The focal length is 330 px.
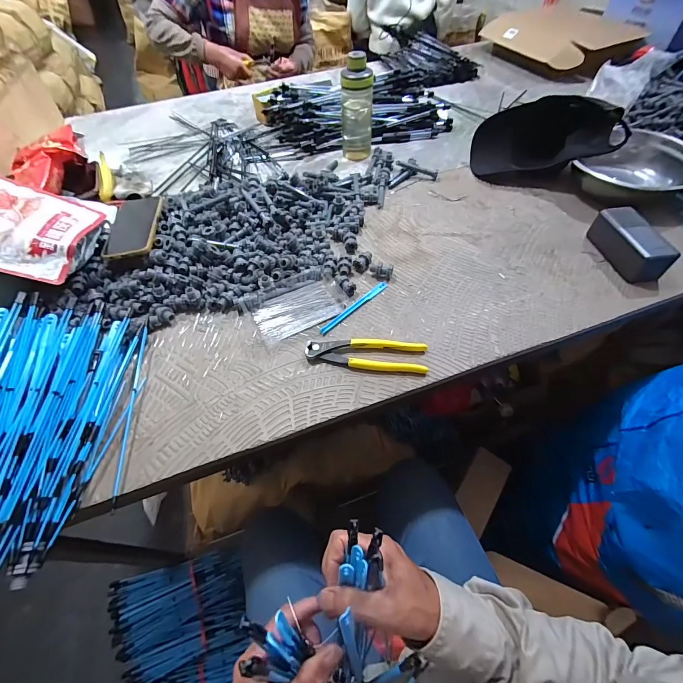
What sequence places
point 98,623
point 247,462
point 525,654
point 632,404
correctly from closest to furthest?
1. point 525,654
2. point 632,404
3. point 247,462
4. point 98,623

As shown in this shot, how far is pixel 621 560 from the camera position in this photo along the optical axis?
510 millimetres

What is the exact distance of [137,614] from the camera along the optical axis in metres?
0.685

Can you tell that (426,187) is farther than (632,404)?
Yes

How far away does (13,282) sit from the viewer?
476mm

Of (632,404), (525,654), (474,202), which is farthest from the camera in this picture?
(474,202)

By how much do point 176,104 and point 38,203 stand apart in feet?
2.148

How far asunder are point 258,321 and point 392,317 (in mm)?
205

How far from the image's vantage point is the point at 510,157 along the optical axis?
71.2cm

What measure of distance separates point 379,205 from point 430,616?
2.105ft

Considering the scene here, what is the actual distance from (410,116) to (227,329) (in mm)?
689

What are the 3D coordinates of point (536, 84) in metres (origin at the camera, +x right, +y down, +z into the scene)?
(0.544, -0.717, 0.935)

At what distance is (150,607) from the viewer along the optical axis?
696mm

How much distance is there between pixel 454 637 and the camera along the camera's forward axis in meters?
0.268

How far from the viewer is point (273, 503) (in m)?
0.909

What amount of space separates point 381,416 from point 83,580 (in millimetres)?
965

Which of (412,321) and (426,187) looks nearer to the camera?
(412,321)

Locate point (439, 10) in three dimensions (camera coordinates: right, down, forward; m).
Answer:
(0.446, -1.512, 1.531)

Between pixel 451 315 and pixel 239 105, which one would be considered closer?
pixel 451 315

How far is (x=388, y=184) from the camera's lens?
2.350 ft

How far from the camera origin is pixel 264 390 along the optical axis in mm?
447

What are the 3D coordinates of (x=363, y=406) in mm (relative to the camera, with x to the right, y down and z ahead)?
(28, 83, 426)

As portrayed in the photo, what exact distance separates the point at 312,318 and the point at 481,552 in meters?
0.446
